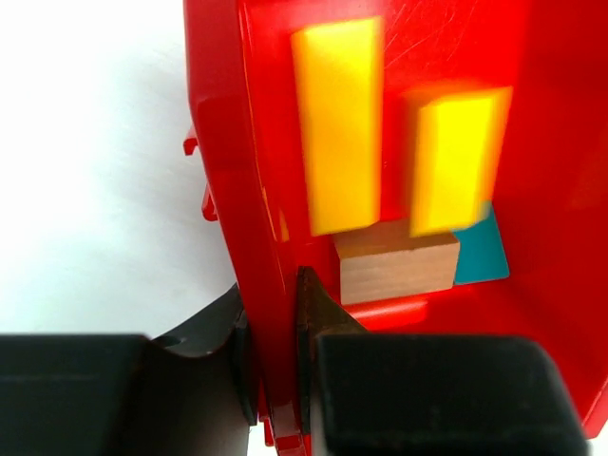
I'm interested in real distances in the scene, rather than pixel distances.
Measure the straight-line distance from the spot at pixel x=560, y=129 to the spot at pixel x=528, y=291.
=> Close to 8.4 cm.
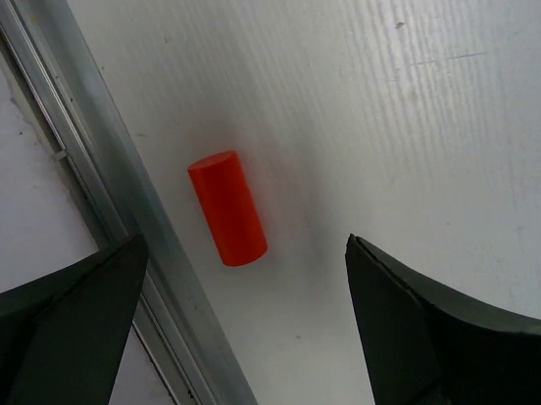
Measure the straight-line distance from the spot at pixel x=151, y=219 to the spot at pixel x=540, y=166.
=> Close to 19.2 cm.
